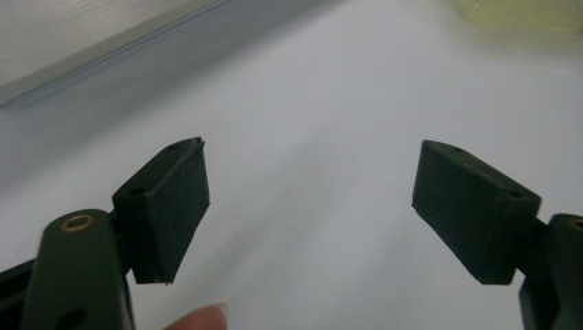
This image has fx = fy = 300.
[request] depth of the surface at [556, 41]
[reply] 26.3 cm
[request] Give me the depth of the surface at [271, 44].
[reply] 21.3 cm
[request] what is distance of the surface at [168, 138] to the camera
[reply] 16.9 cm
[request] If I'm looking through this camera, how far away is the surface at [448, 252]?
[reply] 16.4 cm
